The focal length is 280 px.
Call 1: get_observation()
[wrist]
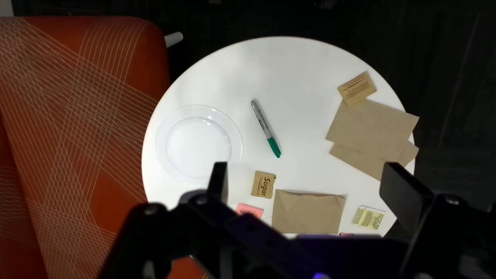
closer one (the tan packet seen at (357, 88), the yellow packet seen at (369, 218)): The tan packet.
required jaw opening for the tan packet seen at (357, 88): 7cm.
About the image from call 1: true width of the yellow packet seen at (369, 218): 7cm.
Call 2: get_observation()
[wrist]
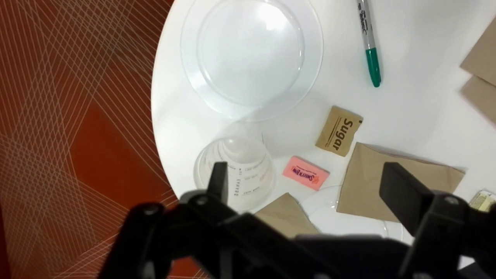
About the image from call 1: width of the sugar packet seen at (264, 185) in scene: 5cm.
